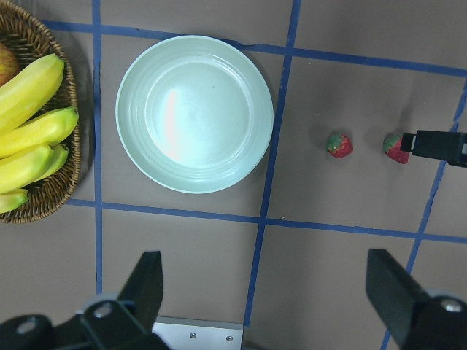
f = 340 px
Photographed from the same distance, which would take up more pixels in the image, the plate at pixel (x=195, y=113) or the red strawberry at pixel (x=339, y=146)? Answer: the plate
Going by the picture, should the red strawberry at pixel (x=339, y=146) be shifted right or left to make it more off-centre? Answer: right
If your backpack had only a little room left, which would be harder to squeeze in: the plate at pixel (x=195, y=113) or the red strawberry at pixel (x=339, y=146)? Answer: the plate
